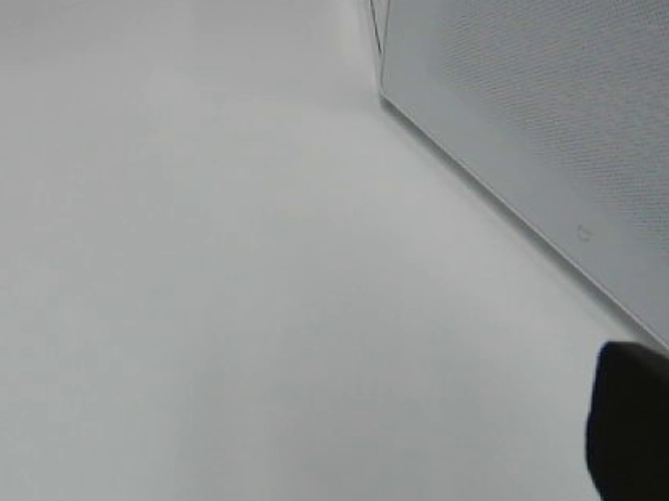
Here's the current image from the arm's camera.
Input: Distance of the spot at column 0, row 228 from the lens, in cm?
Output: 39.7
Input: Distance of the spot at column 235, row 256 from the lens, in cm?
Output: 38.7
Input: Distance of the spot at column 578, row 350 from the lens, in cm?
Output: 35.6
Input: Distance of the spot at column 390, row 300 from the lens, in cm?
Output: 37.0
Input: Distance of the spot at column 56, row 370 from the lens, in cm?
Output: 34.3
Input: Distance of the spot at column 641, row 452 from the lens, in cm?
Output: 11.3
